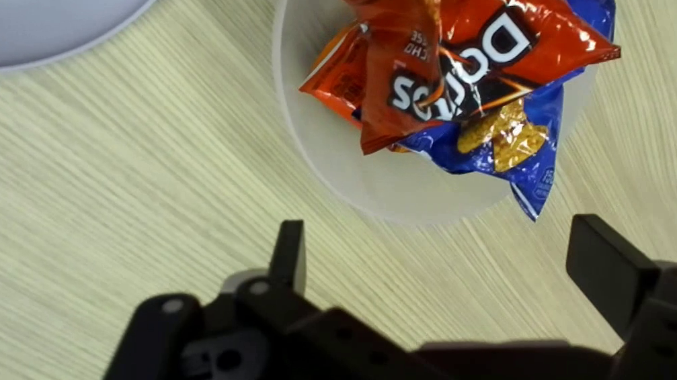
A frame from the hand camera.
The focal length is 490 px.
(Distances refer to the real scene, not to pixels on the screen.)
| direct distance the spot at pixel (334, 231)–the spot at pixel (609, 125) | 0.272 metres. |
| depth of the blue chip bag | 0.272 metres. |
| 3D distance between the spot at pixel (376, 259) and the spot at pixel (366, 246) | 0.017 metres. |
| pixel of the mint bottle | Not visible. |
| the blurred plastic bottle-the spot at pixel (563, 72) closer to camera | Blurred plastic bottle not visible. |
